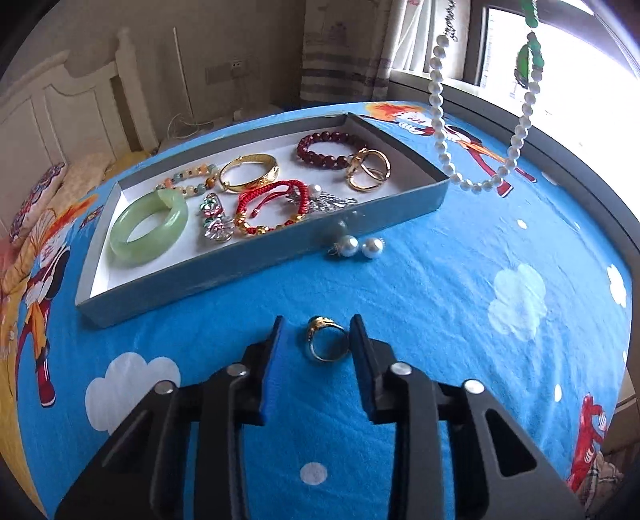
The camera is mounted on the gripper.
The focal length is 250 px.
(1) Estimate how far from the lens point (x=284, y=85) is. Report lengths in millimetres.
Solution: Roughly 879 millimetres
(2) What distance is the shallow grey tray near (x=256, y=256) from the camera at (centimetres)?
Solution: Roughly 14.1 centimetres
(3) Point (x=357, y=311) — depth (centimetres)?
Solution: Roughly 13.7 centimetres
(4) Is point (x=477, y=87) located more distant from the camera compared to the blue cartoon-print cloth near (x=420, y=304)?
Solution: Yes
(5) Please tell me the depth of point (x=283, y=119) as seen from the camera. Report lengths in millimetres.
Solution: Roughly 338 millimetres
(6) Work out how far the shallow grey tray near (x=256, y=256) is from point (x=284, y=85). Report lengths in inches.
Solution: Roughly 42.8 inches
